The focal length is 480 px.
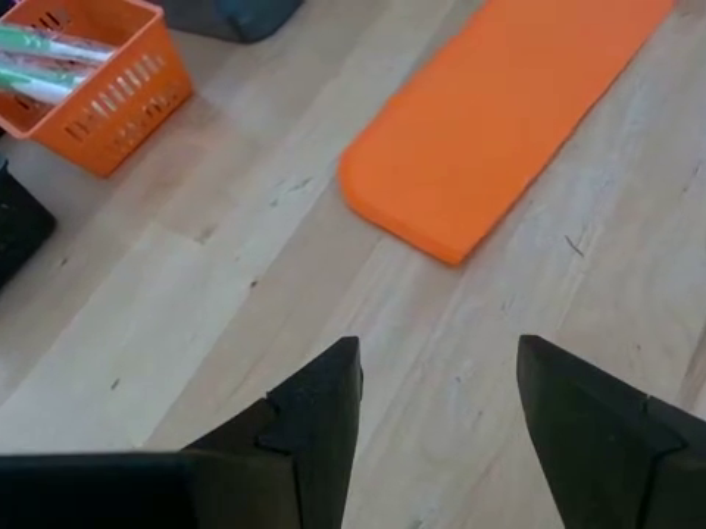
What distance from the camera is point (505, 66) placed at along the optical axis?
25.7cm

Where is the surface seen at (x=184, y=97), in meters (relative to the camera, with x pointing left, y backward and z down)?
(0.115, -0.339, -0.115)

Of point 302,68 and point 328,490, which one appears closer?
point 328,490

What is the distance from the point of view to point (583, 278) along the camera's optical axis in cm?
19.1

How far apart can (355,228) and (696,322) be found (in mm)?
153

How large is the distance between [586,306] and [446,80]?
152 millimetres

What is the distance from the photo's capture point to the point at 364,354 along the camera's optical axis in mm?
207

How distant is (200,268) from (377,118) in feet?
0.419

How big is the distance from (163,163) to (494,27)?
22.2 centimetres

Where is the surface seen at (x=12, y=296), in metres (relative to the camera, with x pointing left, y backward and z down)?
(0.204, -0.301, 0.019)

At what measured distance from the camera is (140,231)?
0.293 metres

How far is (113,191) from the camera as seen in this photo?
1.045 feet

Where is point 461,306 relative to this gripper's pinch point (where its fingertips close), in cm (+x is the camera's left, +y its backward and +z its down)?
(-2.8, -9.5, -0.2)

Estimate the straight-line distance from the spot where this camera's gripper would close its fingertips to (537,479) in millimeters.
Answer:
91

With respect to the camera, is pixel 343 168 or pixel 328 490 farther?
pixel 343 168

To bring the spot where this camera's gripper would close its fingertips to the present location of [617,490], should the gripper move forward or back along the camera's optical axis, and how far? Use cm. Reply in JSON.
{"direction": "back", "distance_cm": 4.4}

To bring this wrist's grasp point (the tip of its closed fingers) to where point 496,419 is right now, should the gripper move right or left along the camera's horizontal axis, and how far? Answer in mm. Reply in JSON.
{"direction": "right", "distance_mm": 35}

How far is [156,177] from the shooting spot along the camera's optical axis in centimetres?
31.2

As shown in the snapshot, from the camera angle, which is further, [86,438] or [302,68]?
[302,68]

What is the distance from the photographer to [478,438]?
17.6 cm

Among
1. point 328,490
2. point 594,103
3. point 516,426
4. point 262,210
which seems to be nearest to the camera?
point 328,490

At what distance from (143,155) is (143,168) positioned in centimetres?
1.3

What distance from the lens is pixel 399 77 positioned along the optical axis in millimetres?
285

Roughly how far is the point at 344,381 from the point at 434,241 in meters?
0.144

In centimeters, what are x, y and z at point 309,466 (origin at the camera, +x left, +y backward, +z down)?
(0.6, -6.6, 2.8)

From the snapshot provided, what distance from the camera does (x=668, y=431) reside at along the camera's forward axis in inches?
2.37

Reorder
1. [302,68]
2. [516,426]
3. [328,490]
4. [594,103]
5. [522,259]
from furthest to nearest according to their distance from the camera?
[302,68] → [594,103] → [522,259] → [516,426] → [328,490]
